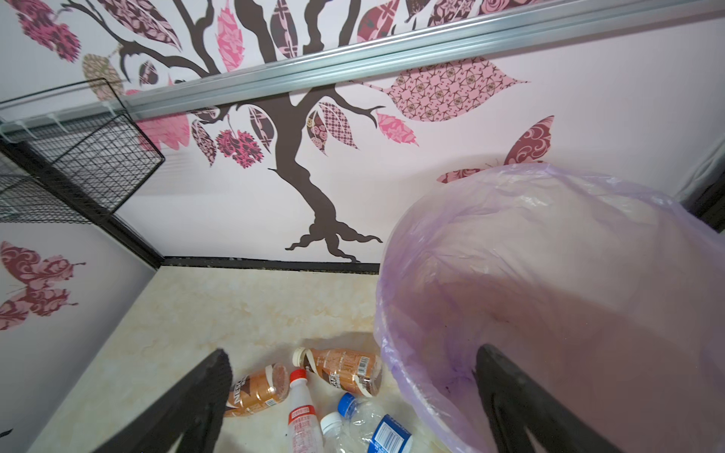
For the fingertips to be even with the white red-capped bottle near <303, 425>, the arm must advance 5.8 inches.
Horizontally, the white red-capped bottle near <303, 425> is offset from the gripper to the left.
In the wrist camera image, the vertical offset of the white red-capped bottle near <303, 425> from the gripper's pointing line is 13.9 inches down.
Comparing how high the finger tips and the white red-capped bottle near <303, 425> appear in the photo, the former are higher.
